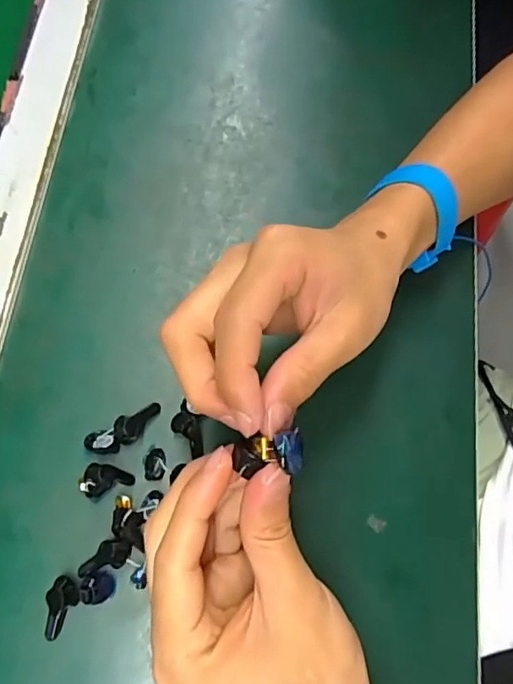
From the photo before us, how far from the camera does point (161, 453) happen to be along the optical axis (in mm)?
309

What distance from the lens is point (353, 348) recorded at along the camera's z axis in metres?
0.24

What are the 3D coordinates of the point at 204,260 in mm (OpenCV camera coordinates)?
(-35, -54, 354)

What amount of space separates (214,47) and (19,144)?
0.537 feet

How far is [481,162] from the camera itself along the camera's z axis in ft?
1.06

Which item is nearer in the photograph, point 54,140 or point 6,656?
point 6,656

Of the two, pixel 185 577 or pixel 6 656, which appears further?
pixel 6 656

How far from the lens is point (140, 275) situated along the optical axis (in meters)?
0.35

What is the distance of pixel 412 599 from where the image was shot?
0.30m

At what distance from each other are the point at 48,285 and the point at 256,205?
14.8 cm

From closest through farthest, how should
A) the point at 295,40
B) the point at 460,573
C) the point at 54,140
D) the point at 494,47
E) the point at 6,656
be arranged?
the point at 6,656, the point at 460,573, the point at 54,140, the point at 295,40, the point at 494,47

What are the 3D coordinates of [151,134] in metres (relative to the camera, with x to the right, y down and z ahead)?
(-0.077, -0.150, 0.382)

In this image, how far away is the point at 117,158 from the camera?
37.4cm

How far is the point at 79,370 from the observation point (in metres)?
0.33

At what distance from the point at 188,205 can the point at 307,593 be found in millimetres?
257

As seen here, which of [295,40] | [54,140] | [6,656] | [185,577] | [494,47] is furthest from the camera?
[494,47]

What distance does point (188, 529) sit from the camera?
197 mm

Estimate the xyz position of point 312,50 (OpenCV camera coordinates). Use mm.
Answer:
(42, -226, 413)

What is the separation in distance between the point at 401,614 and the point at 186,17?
0.44 meters

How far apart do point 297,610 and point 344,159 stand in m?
0.30

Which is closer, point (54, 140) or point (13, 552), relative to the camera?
point (13, 552)

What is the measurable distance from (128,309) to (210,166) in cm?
12.1

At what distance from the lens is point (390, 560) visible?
305mm
